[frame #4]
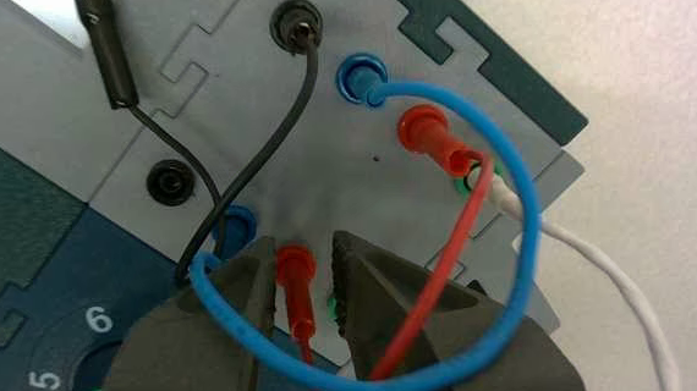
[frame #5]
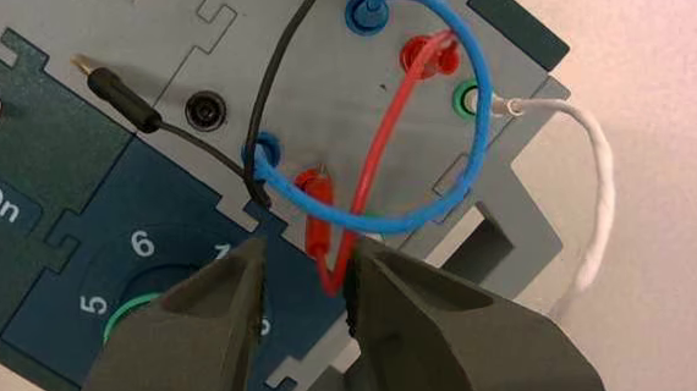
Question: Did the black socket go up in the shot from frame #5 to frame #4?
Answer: no

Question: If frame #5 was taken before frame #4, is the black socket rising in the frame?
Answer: no

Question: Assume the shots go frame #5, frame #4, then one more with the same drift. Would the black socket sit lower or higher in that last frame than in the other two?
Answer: lower

